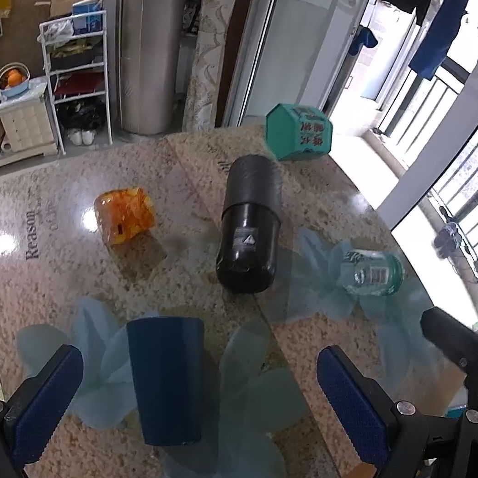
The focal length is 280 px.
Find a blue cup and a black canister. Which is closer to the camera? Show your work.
Blue cup: at (165, 346), depth ≈ 23.1 cm
Black canister: at (251, 207), depth ≈ 31.6 cm
Depths: 23.1 < 31.6
Answer: blue cup
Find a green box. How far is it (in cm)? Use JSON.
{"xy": [297, 131], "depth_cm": 40.8}
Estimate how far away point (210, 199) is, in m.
0.410
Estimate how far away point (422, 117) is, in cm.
159.0
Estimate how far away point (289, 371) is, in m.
0.301
